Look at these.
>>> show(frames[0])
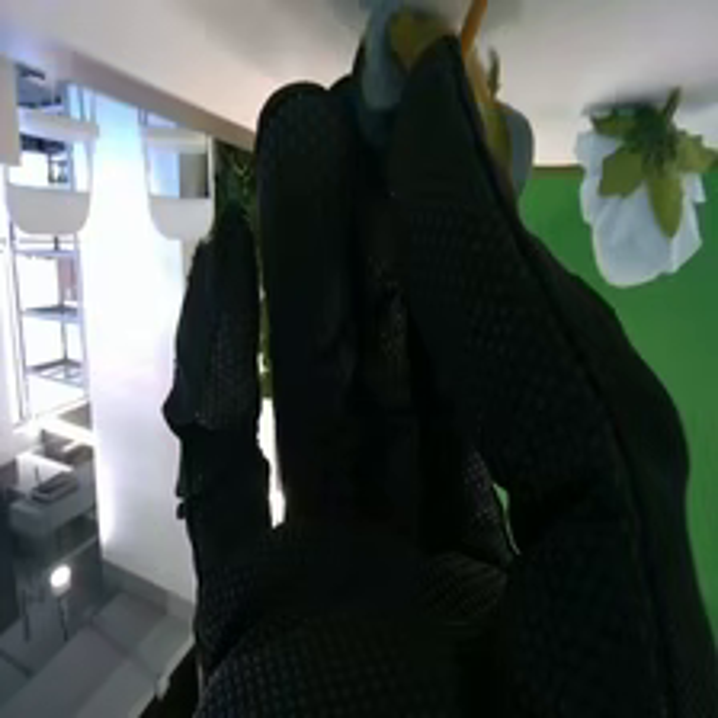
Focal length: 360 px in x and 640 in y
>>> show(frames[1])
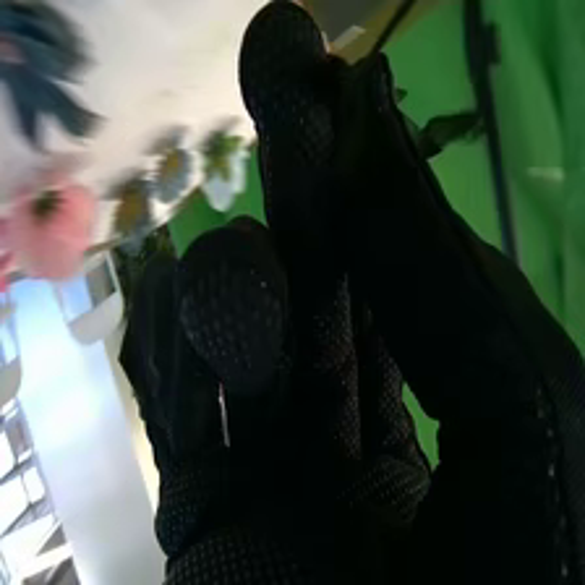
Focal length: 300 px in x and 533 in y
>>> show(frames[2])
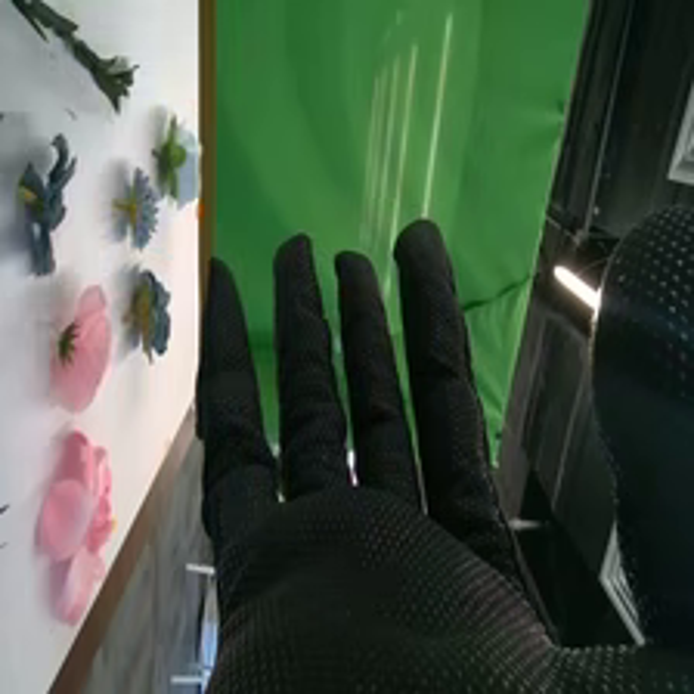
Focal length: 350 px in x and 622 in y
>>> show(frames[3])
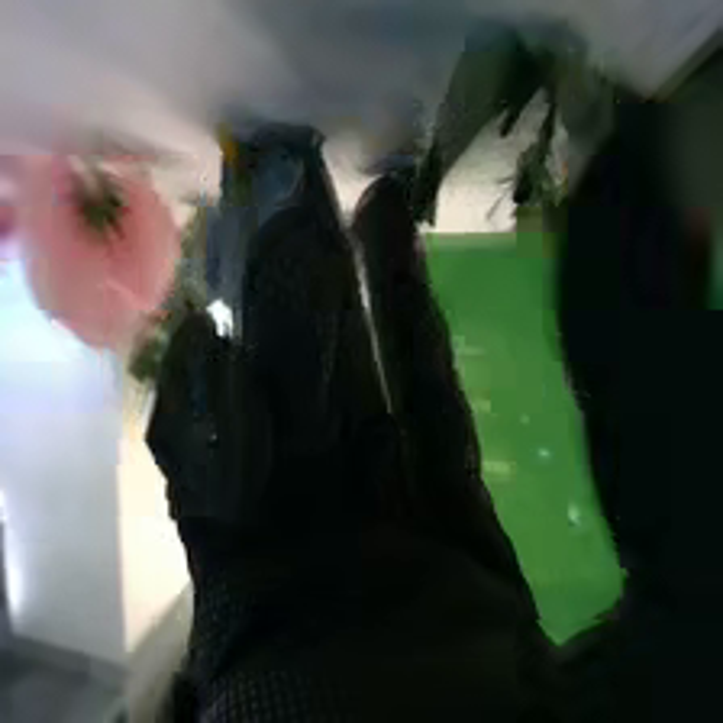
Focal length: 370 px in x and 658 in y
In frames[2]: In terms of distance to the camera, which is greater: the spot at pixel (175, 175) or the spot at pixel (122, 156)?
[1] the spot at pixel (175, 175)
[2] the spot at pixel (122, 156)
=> [1]
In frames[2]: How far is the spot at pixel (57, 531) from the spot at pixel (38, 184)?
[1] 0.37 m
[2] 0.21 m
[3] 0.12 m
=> [3]
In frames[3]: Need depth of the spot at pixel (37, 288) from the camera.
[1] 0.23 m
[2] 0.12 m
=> [2]
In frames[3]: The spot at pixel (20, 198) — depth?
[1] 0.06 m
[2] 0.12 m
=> [2]
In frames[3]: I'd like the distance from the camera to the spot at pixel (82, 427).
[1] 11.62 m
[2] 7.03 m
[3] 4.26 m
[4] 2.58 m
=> [4]
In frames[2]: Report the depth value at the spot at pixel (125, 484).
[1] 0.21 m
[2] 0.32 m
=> [2]
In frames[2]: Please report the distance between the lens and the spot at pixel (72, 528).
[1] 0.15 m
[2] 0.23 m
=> [2]
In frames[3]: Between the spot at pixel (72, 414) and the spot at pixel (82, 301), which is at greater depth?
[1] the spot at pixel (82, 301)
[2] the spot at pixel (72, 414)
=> [2]
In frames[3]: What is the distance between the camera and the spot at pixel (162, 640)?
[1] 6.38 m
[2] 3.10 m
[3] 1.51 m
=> [2]
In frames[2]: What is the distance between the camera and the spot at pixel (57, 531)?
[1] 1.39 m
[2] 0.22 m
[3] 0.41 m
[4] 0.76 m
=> [2]
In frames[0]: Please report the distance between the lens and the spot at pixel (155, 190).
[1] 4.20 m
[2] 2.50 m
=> [2]
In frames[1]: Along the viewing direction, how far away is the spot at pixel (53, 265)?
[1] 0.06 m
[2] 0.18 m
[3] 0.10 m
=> [2]
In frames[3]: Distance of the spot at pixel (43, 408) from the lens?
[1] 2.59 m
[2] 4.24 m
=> [1]
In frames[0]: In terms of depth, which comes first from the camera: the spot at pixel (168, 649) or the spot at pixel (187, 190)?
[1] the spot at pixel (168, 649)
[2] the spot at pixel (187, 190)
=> [2]
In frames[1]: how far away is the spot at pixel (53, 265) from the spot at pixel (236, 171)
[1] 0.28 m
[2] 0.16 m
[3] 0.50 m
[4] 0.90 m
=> [2]
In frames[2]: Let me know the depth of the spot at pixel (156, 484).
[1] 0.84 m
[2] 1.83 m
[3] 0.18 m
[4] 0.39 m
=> [4]
